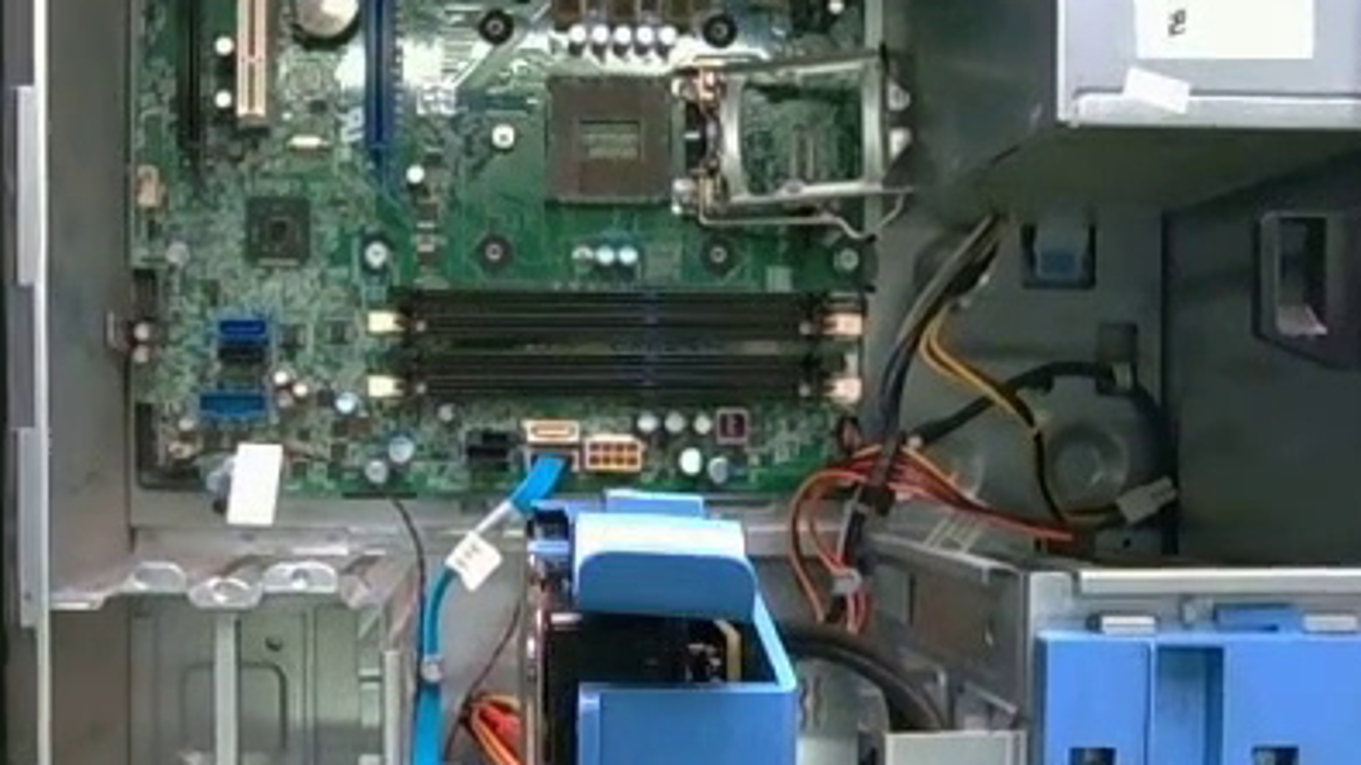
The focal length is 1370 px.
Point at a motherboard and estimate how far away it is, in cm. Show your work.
Position in the image: (511, 84)
Edge pixels: (132, 118), (887, 118)
Span in the image = 887 - 132 = 755 px
True span: about 24.6 cm
Distance = focal length * true span / span in the image = 1370 * 24.6 / 755 = 44.6 cm
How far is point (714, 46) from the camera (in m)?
0.454
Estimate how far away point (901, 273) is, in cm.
47.0
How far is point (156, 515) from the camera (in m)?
0.460
